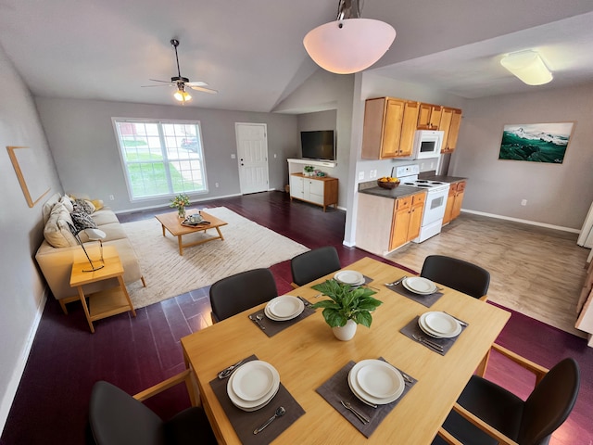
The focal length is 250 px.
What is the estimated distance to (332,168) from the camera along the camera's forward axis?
6.00m

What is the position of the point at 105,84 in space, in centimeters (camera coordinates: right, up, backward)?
(-346, 249, -454)

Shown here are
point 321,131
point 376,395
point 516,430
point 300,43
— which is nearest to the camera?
point 376,395

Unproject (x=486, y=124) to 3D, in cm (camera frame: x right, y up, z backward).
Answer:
(386, 198, -509)

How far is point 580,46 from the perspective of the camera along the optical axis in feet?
7.67

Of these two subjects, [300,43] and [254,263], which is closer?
[254,263]

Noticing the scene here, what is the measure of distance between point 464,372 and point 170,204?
262 inches

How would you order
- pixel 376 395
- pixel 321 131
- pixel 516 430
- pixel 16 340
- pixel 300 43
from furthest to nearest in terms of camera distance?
pixel 321 131, pixel 300 43, pixel 16 340, pixel 516 430, pixel 376 395

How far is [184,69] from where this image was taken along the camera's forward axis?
4441 mm

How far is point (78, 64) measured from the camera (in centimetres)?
386

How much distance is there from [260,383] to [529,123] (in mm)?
6156

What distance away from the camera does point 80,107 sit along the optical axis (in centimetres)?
498

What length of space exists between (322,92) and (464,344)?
538cm

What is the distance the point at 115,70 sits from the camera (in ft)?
13.6

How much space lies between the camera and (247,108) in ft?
22.0

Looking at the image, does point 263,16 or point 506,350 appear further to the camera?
point 263,16

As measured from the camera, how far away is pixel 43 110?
4668 millimetres

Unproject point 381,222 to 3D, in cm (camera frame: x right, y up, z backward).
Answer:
(120, -1, -355)

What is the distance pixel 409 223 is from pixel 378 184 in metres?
0.74

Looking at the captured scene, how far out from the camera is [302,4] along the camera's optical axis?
3258mm

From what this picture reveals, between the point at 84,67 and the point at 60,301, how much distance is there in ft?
12.1

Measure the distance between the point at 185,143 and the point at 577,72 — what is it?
7104 mm

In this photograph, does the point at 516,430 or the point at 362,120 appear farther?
the point at 362,120
